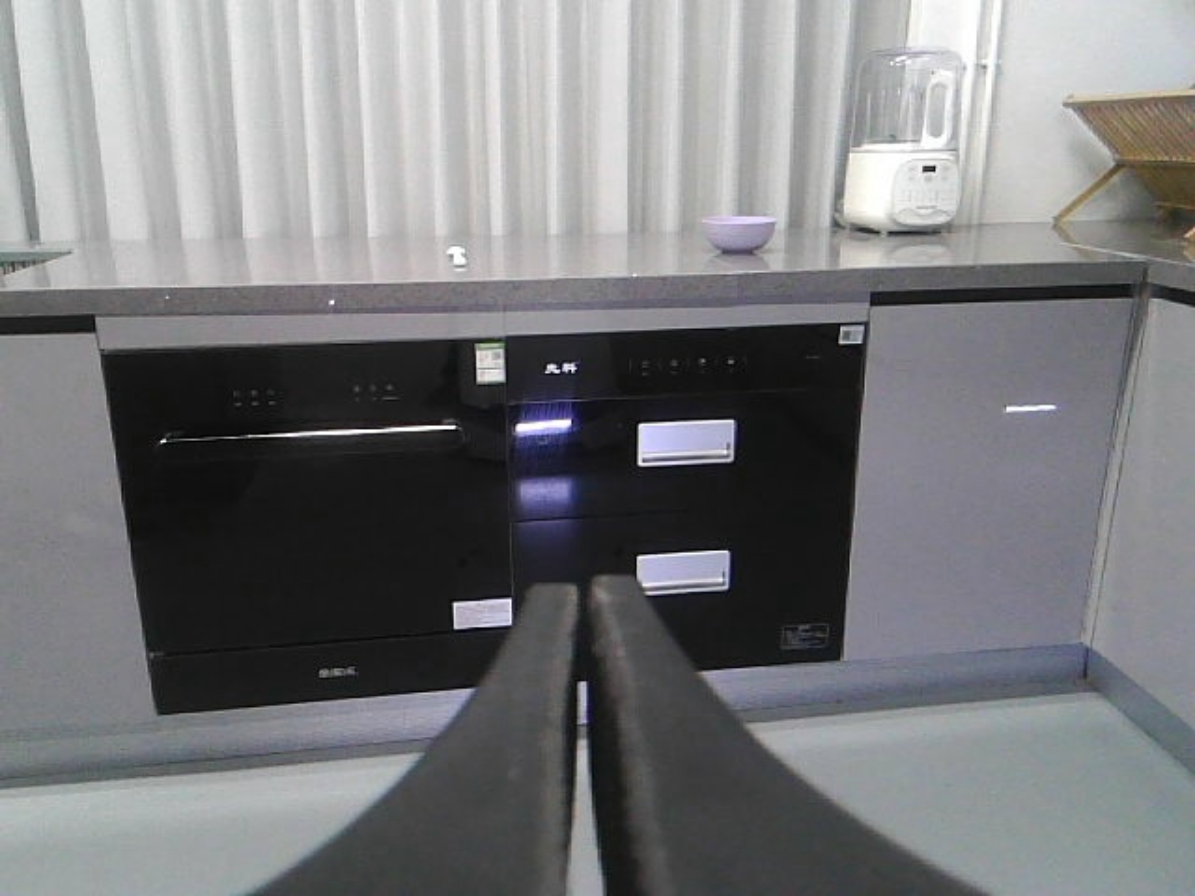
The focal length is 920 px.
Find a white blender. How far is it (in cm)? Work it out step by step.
Position in the image: (900, 140)
Edge pixels: (850, 133), (958, 145)
Size in pixels = √((958 − 850)² + (145 − 133)²) = 109 px
Real size ≈ 22.4 cm
Distance = focal length × real size / size in pixels = 920 × 22.4 / 109 = 189.1 cm
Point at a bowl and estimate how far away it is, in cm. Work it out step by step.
Position in the image: (742, 232)
Edge pixels: (706, 236), (772, 236)
Size in pixels = 772 − 706 = 66 px
Real size ≈ 11.2 cm
Distance = focal length × real size / size in pixels = 920 × 11.2 / 66 = 156.1 cm
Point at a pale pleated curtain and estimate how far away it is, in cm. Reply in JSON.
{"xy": [376, 112], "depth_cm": 189.7}
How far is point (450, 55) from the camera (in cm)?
189.2
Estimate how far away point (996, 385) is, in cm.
154.5
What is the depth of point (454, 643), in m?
1.557
